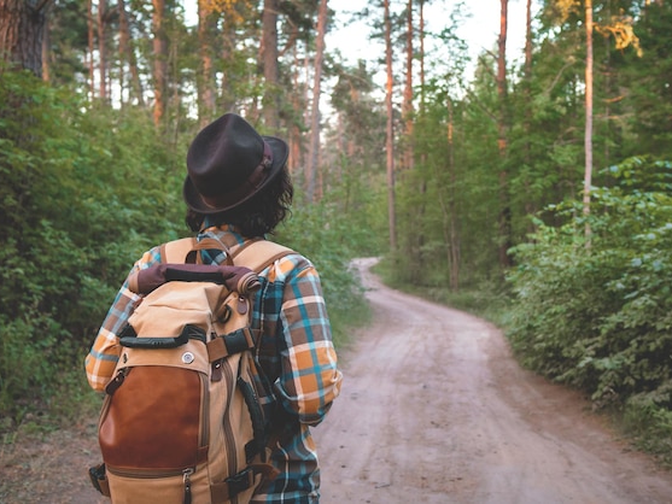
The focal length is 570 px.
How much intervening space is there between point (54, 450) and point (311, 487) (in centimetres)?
398

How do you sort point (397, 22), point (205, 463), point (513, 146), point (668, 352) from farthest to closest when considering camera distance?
point (397, 22)
point (513, 146)
point (668, 352)
point (205, 463)

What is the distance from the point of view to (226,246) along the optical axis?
174cm

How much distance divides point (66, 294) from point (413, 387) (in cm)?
505

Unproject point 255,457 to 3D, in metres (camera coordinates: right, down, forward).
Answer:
(-0.22, 0.55, 1.54)

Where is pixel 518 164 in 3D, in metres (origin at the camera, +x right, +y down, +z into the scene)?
(6.65, -3.19, 20.80)

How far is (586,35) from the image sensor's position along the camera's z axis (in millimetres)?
15701

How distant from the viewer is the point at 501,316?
55.5 ft

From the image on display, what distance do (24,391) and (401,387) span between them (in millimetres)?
5163

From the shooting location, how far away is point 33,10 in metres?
6.73

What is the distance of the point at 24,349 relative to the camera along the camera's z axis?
220 inches

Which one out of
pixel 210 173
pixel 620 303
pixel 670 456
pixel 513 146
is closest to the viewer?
pixel 210 173

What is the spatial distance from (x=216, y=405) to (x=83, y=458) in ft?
13.6

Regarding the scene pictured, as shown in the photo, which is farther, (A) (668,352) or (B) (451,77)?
(B) (451,77)

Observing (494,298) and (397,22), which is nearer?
(494,298)

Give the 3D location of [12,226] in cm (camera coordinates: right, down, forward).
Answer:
(-360, -29, 641)

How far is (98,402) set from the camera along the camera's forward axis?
5.91 metres

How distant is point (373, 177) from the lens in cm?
4996

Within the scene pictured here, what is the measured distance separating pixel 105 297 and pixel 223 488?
239 inches

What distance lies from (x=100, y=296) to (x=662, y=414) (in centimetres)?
628

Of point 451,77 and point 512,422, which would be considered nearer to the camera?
point 512,422

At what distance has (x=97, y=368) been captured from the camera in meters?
1.74

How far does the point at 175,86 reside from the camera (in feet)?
35.6
